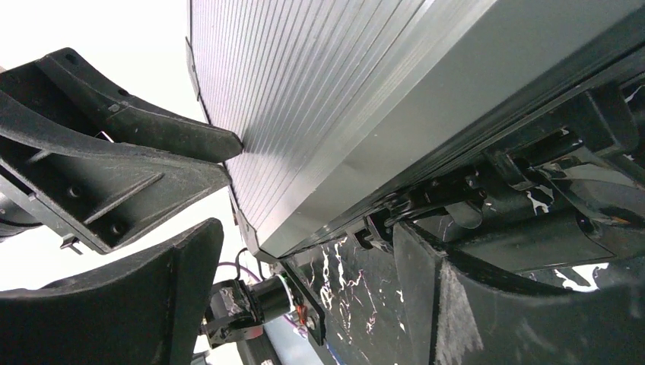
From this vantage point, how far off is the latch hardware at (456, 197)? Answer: It's 143 mm away.
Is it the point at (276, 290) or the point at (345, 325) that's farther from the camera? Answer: That would be the point at (276, 290).
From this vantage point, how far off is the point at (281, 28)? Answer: It's 123 mm away.
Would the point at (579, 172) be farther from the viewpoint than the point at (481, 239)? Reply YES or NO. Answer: NO
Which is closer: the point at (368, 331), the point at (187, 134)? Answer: The point at (187, 134).
